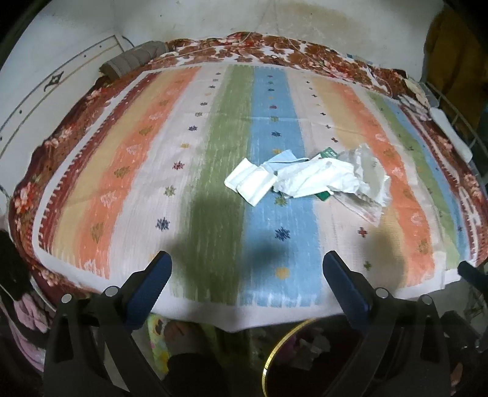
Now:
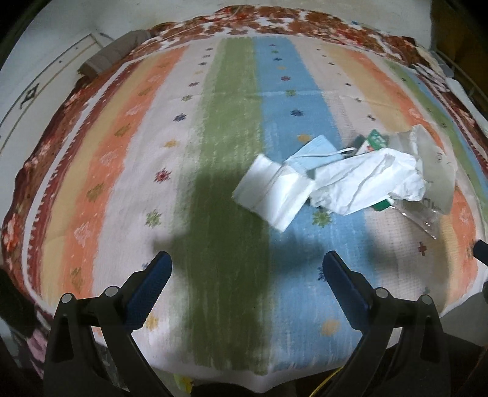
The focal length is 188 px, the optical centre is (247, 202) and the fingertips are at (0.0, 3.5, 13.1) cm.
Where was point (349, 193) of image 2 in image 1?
[298, 183]
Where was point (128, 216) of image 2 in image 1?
[150, 188]
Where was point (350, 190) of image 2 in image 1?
[298, 182]
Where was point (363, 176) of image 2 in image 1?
[309, 174]
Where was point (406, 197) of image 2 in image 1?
[342, 190]
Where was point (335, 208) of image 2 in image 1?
[287, 192]
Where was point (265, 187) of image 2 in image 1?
[245, 178]
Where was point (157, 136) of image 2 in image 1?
[174, 139]
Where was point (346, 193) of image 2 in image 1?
[295, 183]
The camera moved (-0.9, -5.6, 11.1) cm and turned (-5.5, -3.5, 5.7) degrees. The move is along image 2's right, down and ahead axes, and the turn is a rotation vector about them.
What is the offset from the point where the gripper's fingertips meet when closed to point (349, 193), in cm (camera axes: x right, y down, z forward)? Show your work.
Same point in image 1: (298, 183)
Lens distortion: too large to triangulate
Depth ≈ 16.4 cm
Right of the camera ≈ 10.1 cm
Down from the camera ≈ -0.8 cm
From the fingertips = (right, down, depth) − fingertips = (10.1, -0.8, 16.4) − (0.0, 3.5, 13.1) = (10.1, -4.3, 3.3) cm
Between the fingers? no
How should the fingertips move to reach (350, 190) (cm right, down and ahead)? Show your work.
Same point in image 1: (298, 182)
Lens distortion: too large to triangulate
Depth ≈ 16.4 cm
Right of the camera ≈ 10.1 cm
Down from the camera ≈ -1.1 cm
From the fingertips = (right, down, depth) − fingertips = (10.1, -1.1, 16.4) − (0.0, 3.5, 13.1) = (10.1, -4.6, 3.3) cm
Between the fingers? no
